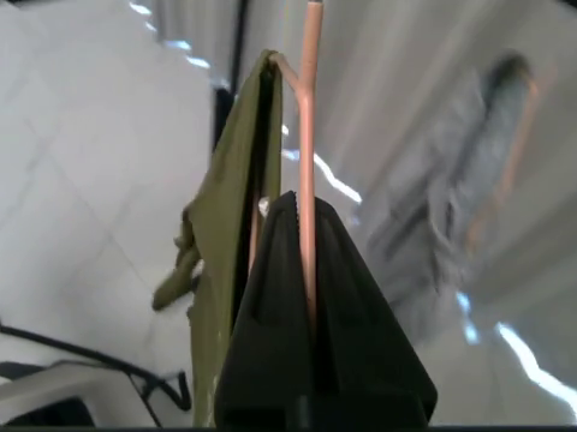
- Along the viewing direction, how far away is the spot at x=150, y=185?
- 1.44 m
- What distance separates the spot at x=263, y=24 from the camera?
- 1.49 m
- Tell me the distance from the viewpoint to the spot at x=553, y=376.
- 1.34 m
